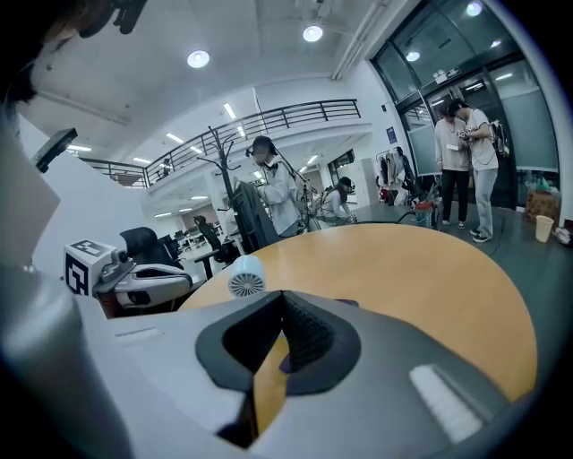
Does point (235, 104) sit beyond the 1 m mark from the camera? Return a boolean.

true

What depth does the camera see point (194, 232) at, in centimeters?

513.6

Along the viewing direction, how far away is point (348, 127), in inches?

125.7

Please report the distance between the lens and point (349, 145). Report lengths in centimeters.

429.2

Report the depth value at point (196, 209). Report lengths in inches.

207.5

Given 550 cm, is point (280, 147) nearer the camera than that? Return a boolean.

true

